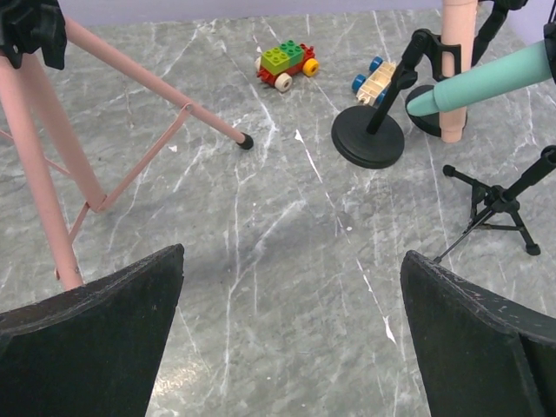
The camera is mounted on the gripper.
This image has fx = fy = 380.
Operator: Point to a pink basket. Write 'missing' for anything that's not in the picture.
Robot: missing
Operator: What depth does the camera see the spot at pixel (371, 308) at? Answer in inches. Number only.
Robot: 17.3
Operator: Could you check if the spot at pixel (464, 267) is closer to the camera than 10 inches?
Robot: Nope.
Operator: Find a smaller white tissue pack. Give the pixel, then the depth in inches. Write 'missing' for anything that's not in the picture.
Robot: missing
